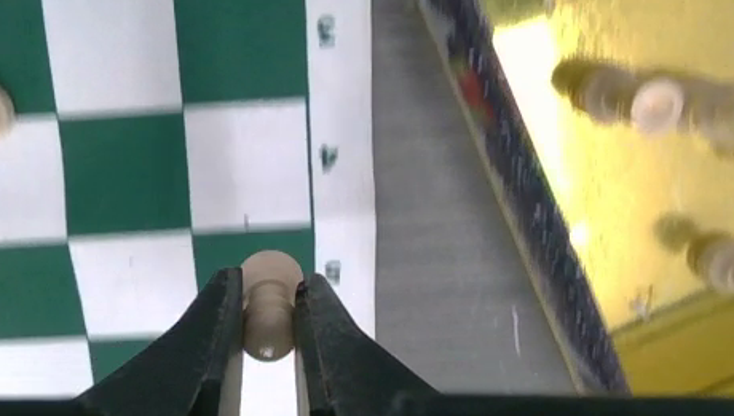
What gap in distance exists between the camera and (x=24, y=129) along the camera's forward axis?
0.19 metres

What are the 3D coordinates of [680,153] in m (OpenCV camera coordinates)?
(0.094, -0.017, 0.222)

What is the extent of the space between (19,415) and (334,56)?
6.93 inches

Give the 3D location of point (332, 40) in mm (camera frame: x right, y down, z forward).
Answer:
(-10, -48, 198)

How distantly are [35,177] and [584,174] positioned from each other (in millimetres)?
166

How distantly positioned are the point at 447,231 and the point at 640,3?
0.09m

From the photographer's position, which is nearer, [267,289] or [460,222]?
[267,289]

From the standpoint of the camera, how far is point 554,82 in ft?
0.69

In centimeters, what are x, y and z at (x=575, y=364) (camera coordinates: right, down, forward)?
(6.7, 5.1, 23.6)

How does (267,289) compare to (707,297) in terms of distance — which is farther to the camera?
(707,297)

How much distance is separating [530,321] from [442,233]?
0.04 metres

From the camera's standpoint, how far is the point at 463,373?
23.7 centimetres

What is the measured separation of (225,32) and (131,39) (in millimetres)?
27

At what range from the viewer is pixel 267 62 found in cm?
19.7

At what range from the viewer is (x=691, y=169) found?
0.736ft

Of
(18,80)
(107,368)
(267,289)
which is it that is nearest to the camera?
(267,289)

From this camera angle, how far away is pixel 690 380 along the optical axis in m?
0.25

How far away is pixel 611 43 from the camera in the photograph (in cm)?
20.8

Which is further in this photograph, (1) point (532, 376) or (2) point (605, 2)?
(1) point (532, 376)

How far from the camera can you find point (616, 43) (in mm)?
208

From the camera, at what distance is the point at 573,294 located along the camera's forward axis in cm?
17.8

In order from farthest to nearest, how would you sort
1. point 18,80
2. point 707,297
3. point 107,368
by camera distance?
point 707,297 > point 107,368 > point 18,80

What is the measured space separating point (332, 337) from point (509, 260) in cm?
13.5
